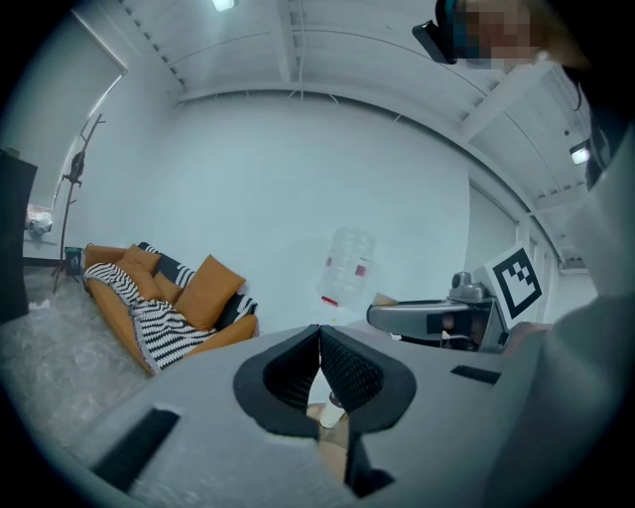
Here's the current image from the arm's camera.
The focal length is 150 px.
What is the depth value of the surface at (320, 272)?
The depth is 108.6 centimetres.
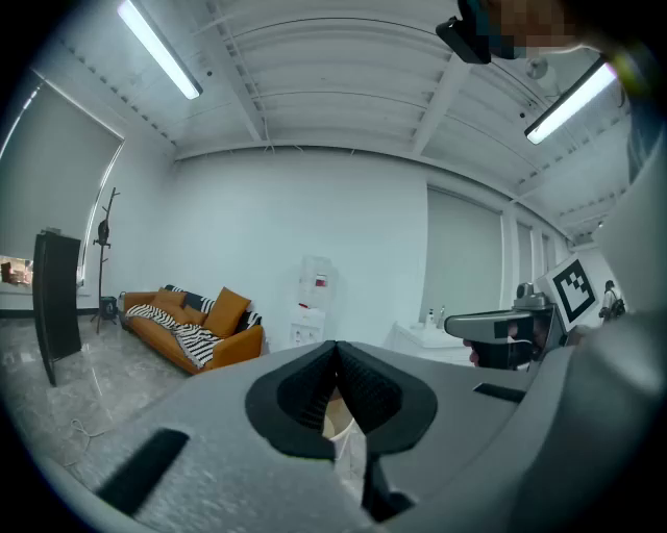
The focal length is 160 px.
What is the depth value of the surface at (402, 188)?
The depth is 167.1 centimetres.
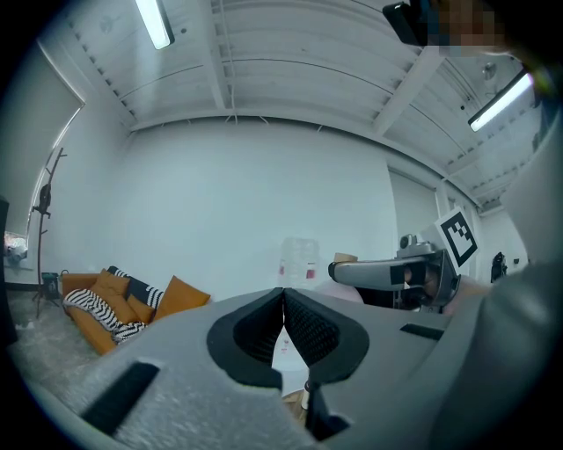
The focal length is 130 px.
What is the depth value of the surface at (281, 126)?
The depth is 142.1 centimetres.
